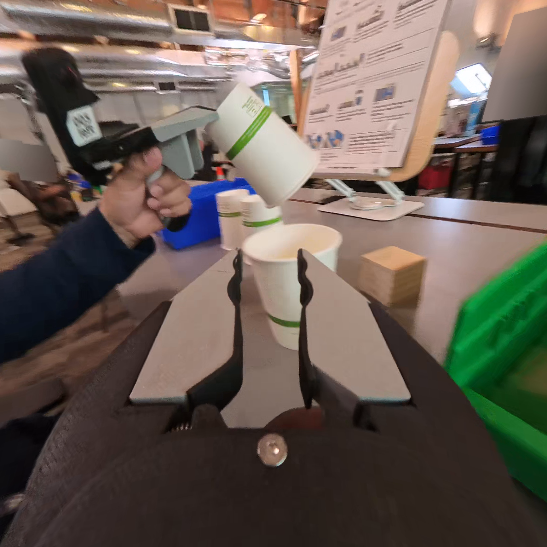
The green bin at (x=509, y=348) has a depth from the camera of 18.7 centimeters.
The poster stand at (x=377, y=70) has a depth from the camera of 50.4 centimeters.
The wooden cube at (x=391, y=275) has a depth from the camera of 28.3 centimeters.
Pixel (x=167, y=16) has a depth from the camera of 387.9 centimeters.
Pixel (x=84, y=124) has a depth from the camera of 27.5 centimeters.
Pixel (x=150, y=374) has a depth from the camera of 6.7 centimeters.
